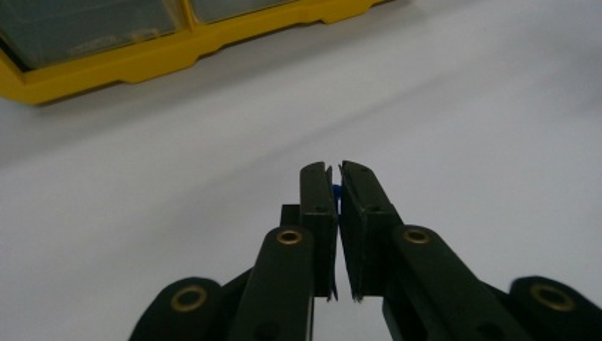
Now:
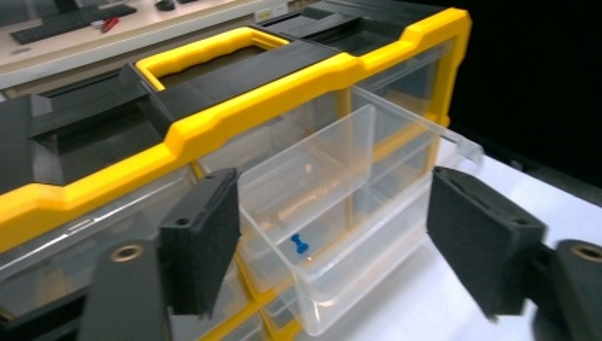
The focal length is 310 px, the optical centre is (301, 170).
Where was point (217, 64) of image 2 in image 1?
out of view
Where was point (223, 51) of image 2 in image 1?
out of view
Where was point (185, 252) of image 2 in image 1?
on the gripper
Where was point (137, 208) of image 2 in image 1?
out of view
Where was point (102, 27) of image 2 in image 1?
out of view
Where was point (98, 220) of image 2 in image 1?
out of view
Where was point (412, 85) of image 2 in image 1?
out of view
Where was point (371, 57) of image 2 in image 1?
out of view
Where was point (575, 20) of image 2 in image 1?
out of view
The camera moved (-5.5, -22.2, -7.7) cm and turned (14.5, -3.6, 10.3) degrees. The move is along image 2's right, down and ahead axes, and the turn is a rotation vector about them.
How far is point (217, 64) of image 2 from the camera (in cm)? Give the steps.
Same point in image 1: out of view, so can't triangulate
Depth by eye ≈ 26.9 cm
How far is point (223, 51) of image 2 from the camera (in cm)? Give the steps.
Same point in image 1: out of view, so can't triangulate
Depth by eye ≈ 28.0 cm
